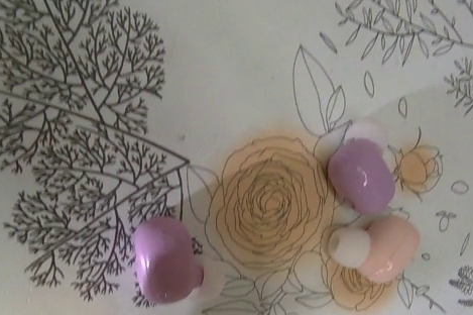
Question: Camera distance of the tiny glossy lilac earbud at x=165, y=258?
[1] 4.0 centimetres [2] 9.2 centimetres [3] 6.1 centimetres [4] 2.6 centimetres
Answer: [2]

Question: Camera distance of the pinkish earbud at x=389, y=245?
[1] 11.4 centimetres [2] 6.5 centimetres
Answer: [1]

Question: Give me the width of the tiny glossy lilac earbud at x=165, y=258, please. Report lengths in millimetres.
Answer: 14 millimetres

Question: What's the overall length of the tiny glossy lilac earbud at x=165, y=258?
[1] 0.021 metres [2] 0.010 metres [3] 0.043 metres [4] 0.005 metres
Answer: [1]

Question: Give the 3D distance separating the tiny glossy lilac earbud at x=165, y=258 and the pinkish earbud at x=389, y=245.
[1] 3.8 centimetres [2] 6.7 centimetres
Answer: [2]

